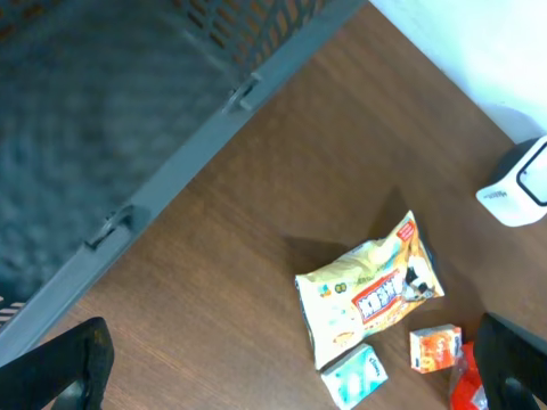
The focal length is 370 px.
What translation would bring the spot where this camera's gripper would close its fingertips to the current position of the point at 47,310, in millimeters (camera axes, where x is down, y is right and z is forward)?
(14, -108, 79)

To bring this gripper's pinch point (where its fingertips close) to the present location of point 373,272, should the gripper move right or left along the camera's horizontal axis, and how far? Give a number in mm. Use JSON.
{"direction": "right", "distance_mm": 128}

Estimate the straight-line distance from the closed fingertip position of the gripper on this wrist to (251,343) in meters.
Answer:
0.401

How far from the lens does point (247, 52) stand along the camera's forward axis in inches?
17.19

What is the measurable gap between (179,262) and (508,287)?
51.1 centimetres

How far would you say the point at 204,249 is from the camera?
472 mm

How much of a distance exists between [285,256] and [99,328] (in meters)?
0.407

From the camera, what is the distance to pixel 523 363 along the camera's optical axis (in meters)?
0.072

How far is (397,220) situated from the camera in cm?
54.0

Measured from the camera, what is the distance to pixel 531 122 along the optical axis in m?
0.566

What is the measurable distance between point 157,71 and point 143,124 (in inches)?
2.77

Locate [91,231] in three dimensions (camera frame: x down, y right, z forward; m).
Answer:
(0.029, -0.199, 0.418)

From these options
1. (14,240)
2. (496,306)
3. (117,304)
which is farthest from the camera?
(496,306)

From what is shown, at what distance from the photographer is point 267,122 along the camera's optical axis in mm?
513

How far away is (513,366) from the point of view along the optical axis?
7.6cm

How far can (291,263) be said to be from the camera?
0.494 meters

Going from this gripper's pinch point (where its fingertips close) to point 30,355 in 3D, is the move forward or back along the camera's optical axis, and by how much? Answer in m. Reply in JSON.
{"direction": "back", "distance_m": 0.021}

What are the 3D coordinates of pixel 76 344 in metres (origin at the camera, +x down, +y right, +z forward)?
(0.031, -0.043, 0.083)

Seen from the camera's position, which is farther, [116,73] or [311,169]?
[311,169]

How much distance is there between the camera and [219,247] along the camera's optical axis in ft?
1.562

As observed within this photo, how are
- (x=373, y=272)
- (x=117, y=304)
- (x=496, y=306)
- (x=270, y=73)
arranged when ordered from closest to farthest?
(x=270, y=73), (x=117, y=304), (x=373, y=272), (x=496, y=306)

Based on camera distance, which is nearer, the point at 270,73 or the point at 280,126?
the point at 270,73

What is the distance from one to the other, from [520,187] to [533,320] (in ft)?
0.758

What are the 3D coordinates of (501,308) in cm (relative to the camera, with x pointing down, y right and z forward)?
(16.5, 36.4, 56.4)

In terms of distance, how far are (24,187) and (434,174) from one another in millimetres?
543

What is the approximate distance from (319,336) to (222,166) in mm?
250
